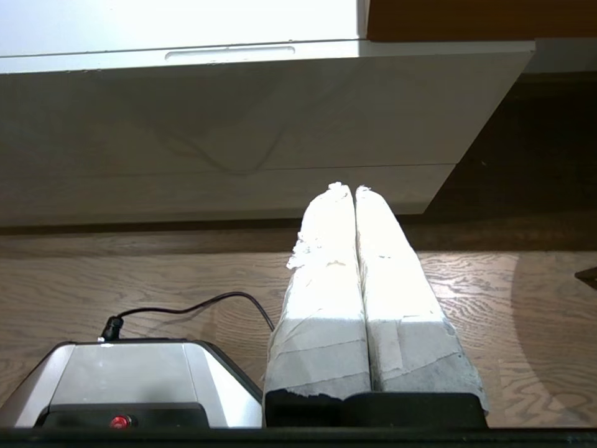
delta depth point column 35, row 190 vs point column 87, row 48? ~299 millimetres
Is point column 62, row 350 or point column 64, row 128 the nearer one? Point column 64, row 128
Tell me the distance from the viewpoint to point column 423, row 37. ~351 millimetres
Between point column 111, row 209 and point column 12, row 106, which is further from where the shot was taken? Point column 111, row 209
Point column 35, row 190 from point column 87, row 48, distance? ~399 millimetres
